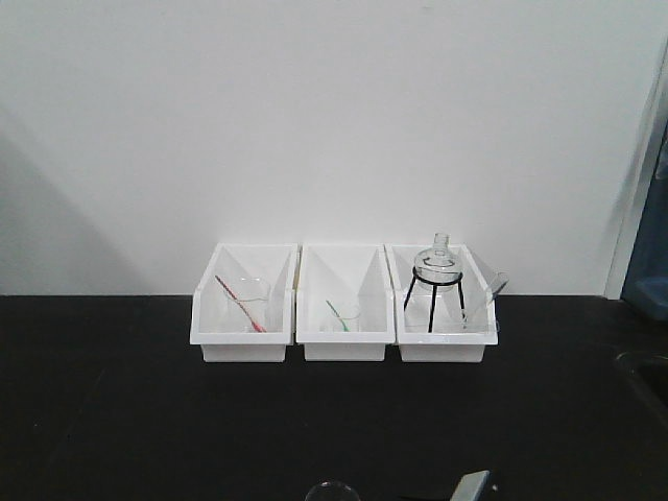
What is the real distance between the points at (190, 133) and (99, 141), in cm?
16.4
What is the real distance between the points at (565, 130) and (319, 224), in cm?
46.6
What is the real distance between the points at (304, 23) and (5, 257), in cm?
71.2
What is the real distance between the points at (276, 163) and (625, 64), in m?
0.61
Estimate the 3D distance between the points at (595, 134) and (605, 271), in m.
0.28
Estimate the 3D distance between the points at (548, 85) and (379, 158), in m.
0.31
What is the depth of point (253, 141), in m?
0.90
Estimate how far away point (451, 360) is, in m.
0.83
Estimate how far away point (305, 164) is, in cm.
92.0
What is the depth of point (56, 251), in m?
0.99
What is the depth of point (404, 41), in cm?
83.5
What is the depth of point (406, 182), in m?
0.93
